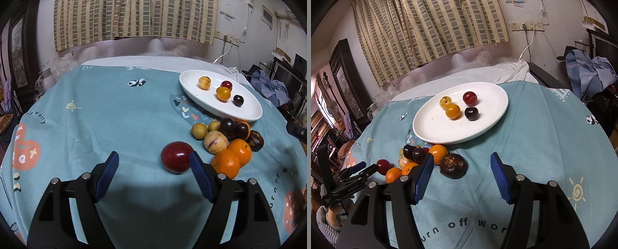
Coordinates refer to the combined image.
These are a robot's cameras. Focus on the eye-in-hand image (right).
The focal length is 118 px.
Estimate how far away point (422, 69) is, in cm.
104.8
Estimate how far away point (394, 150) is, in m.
0.290
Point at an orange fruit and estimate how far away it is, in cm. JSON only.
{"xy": [453, 111], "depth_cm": 28.3}
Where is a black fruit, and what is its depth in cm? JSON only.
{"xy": [471, 113], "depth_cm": 26.4}
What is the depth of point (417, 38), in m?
0.705
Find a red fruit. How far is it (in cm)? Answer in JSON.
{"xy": [470, 98], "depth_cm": 30.5}
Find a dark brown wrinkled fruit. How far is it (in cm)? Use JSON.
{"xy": [453, 166], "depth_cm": 18.3}
